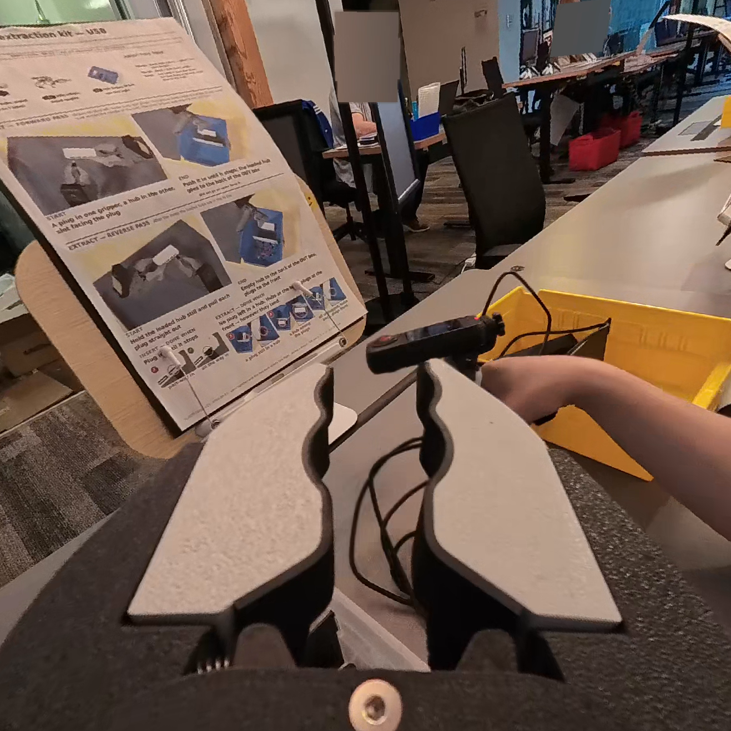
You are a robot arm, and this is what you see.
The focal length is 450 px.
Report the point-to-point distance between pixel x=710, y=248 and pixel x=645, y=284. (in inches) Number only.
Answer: 9.1
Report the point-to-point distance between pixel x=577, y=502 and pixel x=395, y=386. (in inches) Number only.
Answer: 25.3
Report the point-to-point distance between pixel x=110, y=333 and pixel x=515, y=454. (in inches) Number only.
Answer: 17.5
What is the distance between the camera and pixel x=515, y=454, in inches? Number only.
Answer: 3.5
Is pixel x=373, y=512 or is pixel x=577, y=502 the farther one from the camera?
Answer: pixel x=373, y=512
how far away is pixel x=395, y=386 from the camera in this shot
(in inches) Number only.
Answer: 28.3
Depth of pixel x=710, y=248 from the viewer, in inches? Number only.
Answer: 38.7
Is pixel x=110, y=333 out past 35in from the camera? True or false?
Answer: False.
